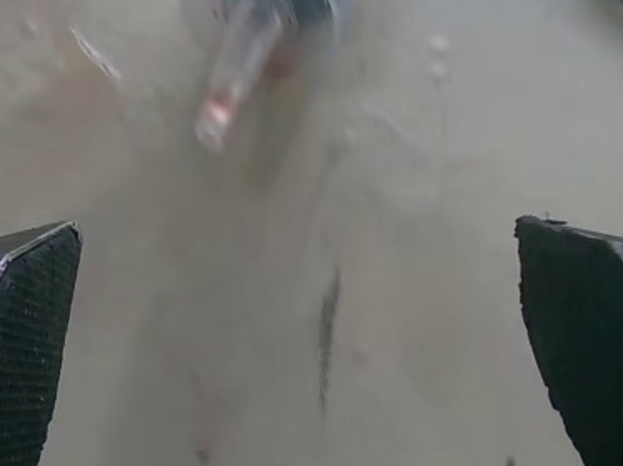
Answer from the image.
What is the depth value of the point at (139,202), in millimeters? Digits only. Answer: 135
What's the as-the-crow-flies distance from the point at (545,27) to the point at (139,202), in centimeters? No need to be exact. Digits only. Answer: 12
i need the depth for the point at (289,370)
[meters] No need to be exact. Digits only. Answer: 0.12
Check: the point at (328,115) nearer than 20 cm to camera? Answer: Yes.
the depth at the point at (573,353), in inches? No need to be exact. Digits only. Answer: 4
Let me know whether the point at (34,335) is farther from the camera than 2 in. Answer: Yes.
